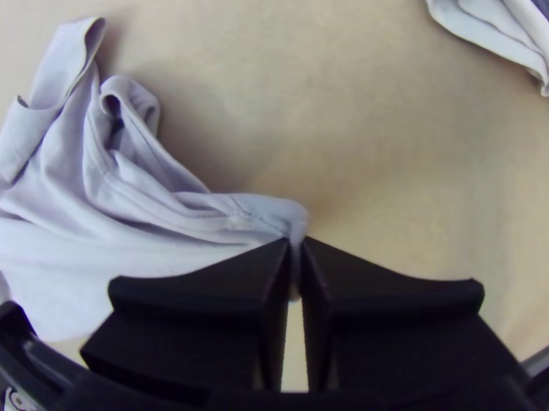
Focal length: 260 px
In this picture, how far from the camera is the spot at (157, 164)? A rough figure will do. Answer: 127mm
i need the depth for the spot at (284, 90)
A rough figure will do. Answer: 131mm
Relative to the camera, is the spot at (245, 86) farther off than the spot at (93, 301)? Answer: No
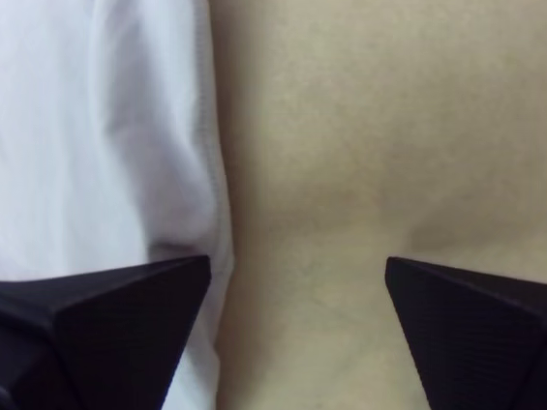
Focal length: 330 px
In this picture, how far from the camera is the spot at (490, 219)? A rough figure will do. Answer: 113mm
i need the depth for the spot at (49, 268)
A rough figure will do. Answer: 170mm
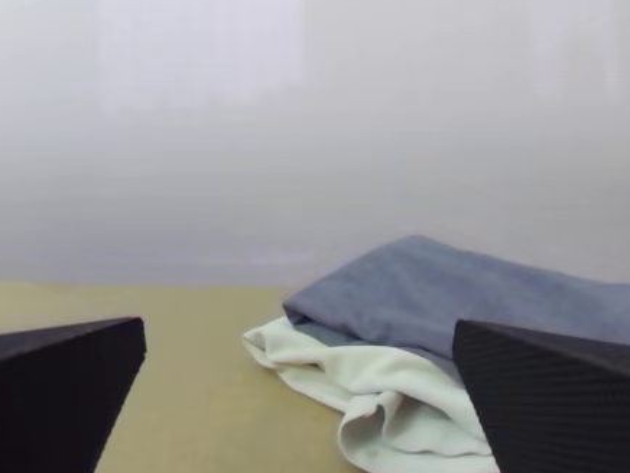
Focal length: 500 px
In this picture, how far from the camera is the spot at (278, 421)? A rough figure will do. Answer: 325mm
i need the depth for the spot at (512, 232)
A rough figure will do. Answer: 664mm
